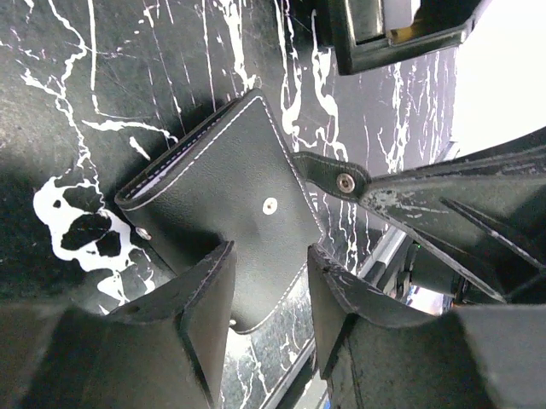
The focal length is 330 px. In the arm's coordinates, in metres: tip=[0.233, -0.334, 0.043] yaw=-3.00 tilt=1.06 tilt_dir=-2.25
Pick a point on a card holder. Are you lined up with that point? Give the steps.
Card holder: pixel (228, 183)
Where the gripper would land, going straight down: (243, 243)
Gap right in the image ~ -0.010 m
Gap up in the image ~ 0.030 m
Image right, in the arm's axes = (cos(yaw), sin(yaw)) = (cos(-3.00), sin(-3.00)) = (-0.990, -0.141)
Image up, in the arm's axes = (-sin(yaw), cos(yaw)) = (0.141, -0.990)
Move = gap right * image right + gap up * image up = -0.010 * (-0.990, -0.141) + 0.030 * (0.141, -0.990) = (0.014, -0.028) m
New position = tip + move = (0.233, -0.334) + (0.014, -0.028) = (0.247, -0.362) m
Length of the move = sqrt(0.014**2 + (-0.028)**2) = 0.031 m
Lined up (within 0.02 m)? 0.031 >= 0.02, so no
